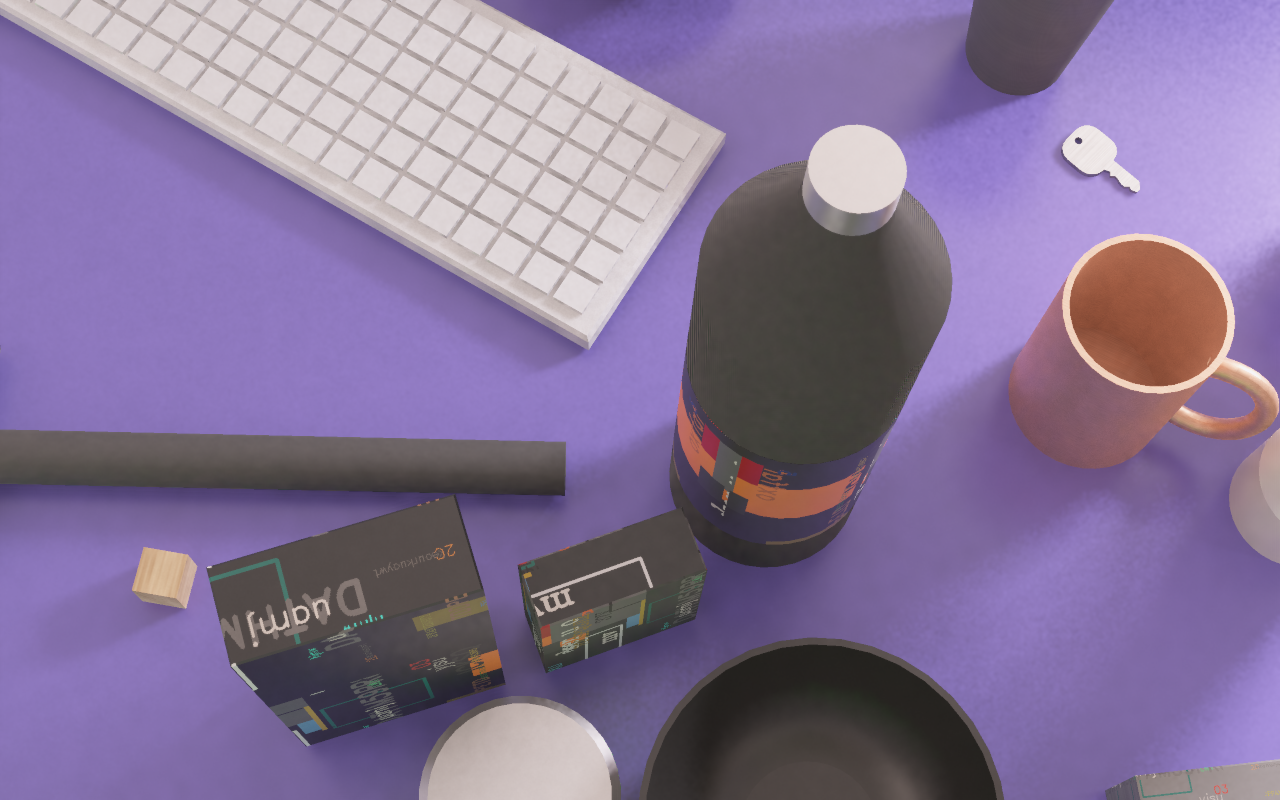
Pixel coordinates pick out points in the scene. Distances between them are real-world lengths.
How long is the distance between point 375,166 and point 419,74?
2.14 inches

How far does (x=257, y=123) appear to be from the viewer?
0.869m

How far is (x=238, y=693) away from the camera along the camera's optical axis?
31.18 inches

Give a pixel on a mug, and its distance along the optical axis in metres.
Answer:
[1138,338], 0.845 metres

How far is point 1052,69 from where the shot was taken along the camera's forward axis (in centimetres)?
87.9

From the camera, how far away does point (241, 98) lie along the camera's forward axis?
2.867ft

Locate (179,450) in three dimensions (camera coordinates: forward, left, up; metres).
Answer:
(0.803, 0.207, -0.023)

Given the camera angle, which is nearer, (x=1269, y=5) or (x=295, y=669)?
(x=295, y=669)

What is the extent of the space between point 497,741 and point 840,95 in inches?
14.60

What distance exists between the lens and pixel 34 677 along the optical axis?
79.2 cm

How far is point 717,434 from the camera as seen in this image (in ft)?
2.239

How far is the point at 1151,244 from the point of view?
768mm

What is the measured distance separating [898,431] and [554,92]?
0.780ft

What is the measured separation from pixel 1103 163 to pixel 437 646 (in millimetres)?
427

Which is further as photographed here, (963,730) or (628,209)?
(628,209)

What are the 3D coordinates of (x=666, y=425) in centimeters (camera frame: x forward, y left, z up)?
(84.0, -1.2, -1.2)

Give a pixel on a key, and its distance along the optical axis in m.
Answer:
[1096,156], 0.891 m

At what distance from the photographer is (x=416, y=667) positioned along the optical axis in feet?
2.326

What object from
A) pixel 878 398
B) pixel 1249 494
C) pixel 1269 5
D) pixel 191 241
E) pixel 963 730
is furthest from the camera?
pixel 1269 5
